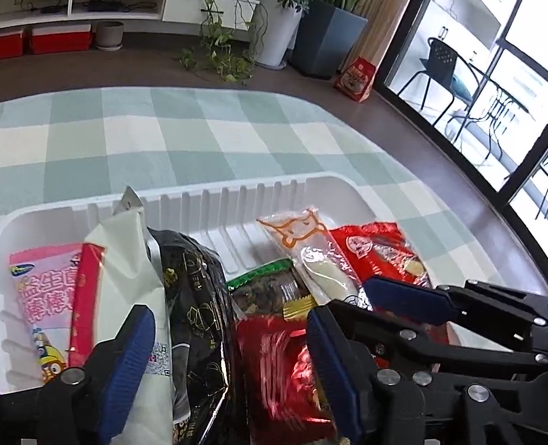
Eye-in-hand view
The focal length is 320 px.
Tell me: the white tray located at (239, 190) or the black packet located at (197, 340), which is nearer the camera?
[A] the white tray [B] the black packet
B
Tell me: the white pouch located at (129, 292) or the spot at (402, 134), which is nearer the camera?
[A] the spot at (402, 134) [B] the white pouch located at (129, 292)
B
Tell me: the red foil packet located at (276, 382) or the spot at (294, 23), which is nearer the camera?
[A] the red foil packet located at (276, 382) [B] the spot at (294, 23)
A
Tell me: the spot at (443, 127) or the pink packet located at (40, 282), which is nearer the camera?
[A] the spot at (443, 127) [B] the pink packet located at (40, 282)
B
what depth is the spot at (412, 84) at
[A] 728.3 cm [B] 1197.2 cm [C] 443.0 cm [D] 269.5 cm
D
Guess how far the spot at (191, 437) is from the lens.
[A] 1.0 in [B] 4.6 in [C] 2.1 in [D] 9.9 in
B
